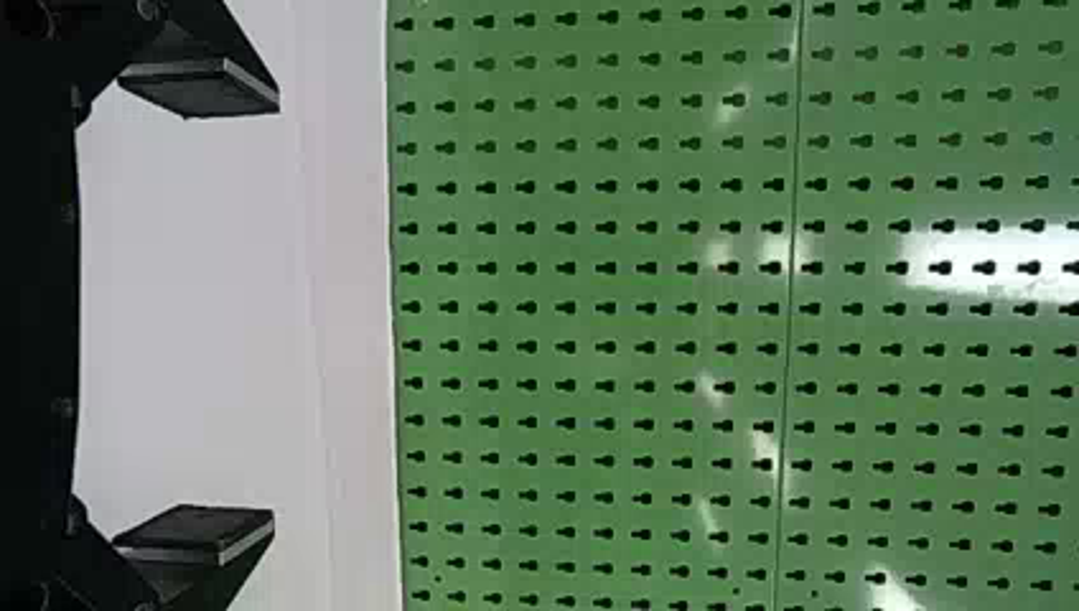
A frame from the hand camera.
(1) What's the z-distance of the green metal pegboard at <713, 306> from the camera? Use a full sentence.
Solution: Along the camera's viewing axis, the green metal pegboard at <713, 306> is 676 mm out.
